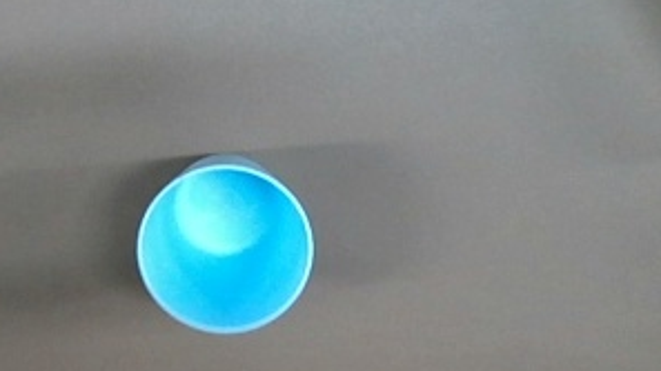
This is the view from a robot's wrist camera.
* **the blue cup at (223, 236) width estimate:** 8.5 centimeters
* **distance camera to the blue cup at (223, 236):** 45.4 centimeters
